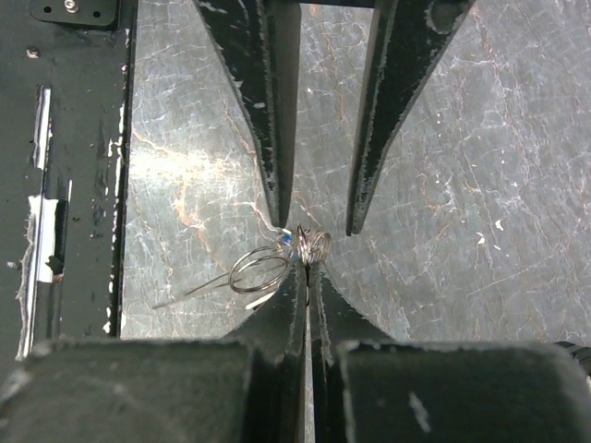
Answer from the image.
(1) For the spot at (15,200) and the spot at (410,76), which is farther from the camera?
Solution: The spot at (15,200).
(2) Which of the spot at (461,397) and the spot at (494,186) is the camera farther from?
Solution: The spot at (494,186).
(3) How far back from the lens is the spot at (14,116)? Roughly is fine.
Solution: ~14 in.
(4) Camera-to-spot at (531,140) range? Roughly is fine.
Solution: ~16 in.
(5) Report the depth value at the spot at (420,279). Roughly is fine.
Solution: ~15 in.
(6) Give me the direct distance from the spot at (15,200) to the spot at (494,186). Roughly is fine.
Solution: ~17 in.
